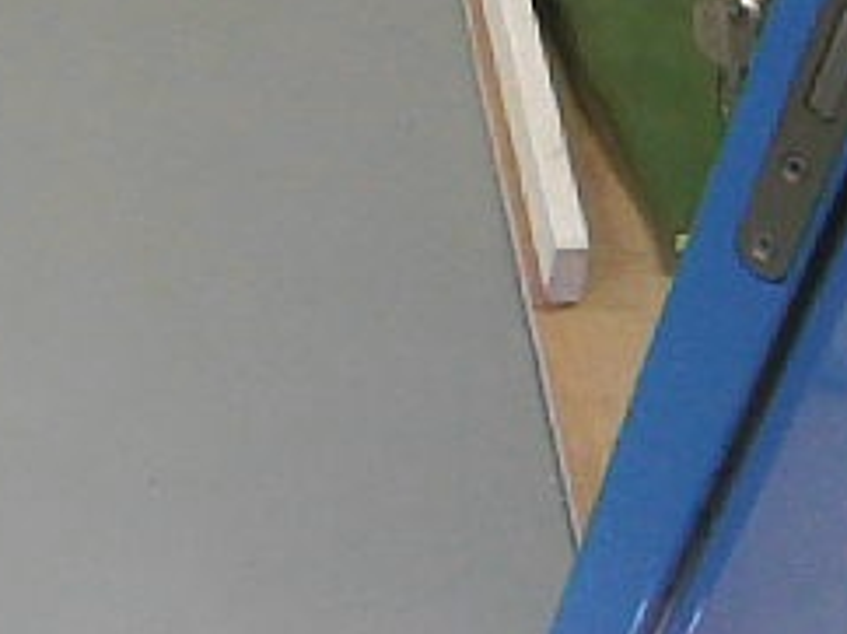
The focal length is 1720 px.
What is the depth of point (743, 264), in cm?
52.3
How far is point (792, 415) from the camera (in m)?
0.559
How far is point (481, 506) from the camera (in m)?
1.542
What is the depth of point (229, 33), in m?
1.945
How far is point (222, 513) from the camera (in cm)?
153.3
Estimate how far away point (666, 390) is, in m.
0.580
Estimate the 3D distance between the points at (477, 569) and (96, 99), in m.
0.689
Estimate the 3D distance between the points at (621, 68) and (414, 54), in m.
0.253
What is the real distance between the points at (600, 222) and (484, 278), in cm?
12.9
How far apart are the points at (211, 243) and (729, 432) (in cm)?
118.1
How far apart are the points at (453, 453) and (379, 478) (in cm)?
7.4
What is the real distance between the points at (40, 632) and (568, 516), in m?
0.473
